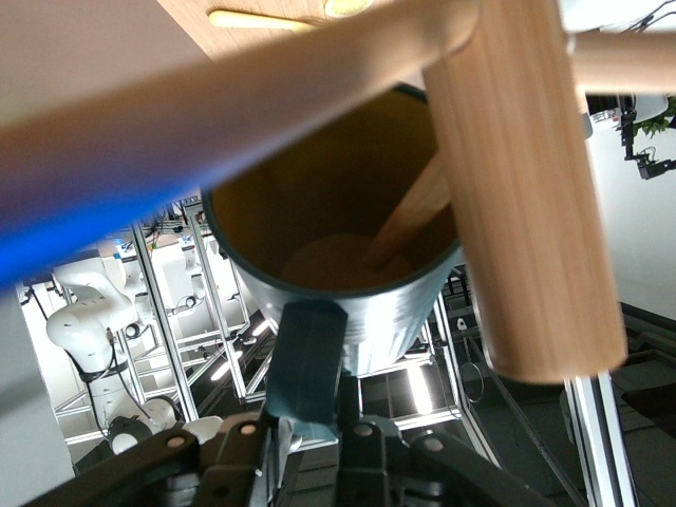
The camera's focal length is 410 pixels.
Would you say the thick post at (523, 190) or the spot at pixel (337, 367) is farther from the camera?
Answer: That would be the spot at pixel (337, 367).
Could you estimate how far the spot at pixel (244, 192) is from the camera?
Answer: Roughly 14.1 cm.
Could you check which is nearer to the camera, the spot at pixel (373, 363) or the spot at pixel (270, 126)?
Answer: Closer: the spot at pixel (270, 126)
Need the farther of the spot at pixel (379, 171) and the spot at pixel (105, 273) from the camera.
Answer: Looks like the spot at pixel (105, 273).
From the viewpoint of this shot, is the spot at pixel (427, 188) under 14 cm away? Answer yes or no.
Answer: Yes
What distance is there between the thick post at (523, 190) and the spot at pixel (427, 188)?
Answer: approx 3.6 cm
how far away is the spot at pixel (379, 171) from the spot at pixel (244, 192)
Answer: I'd say 5.5 cm.
